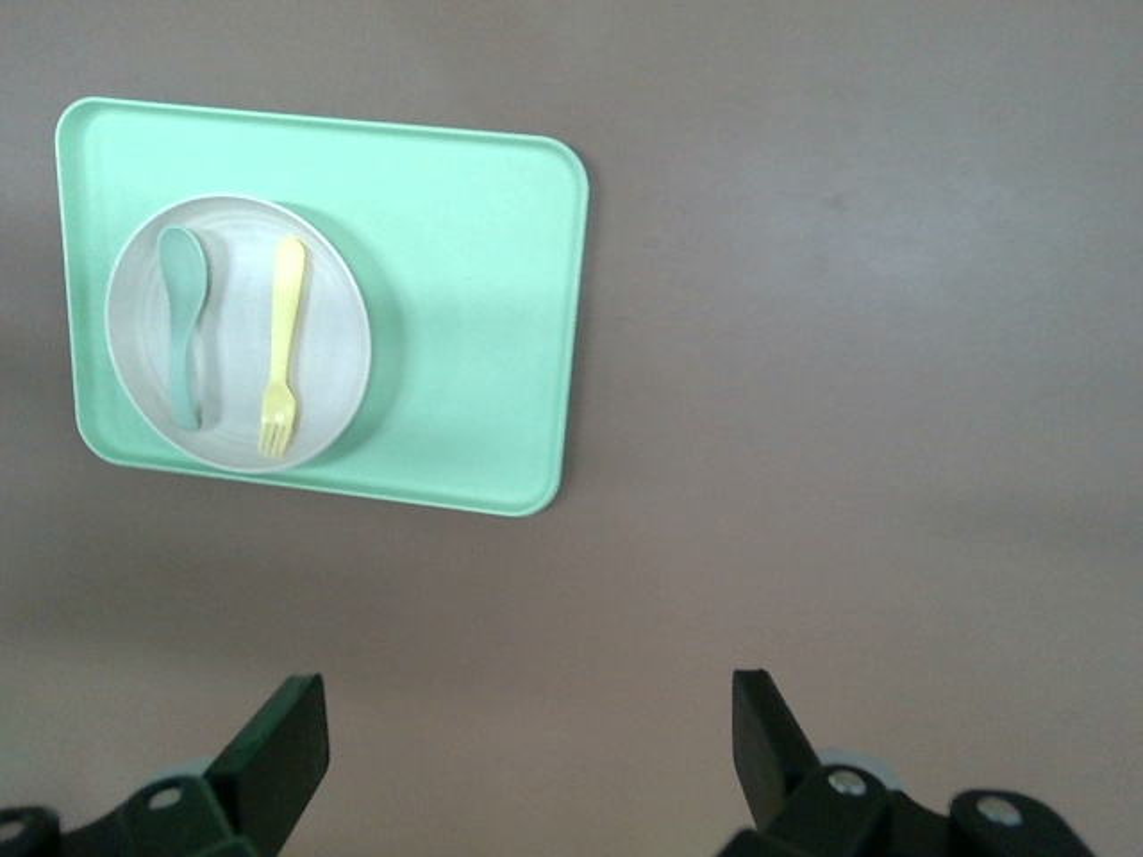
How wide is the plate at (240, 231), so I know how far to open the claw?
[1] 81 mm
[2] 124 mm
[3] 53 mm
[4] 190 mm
[4] 190 mm
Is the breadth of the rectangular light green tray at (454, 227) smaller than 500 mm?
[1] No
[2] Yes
[2] Yes
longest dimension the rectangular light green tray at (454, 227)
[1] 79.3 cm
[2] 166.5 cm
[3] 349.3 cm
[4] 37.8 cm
[4] 37.8 cm
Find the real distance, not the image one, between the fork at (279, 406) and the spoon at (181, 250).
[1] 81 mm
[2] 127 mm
[2] 127 mm
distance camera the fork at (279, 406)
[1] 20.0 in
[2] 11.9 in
[1] 20.0 in
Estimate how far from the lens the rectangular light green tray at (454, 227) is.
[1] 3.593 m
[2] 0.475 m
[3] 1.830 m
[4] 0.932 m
[2] 0.475 m
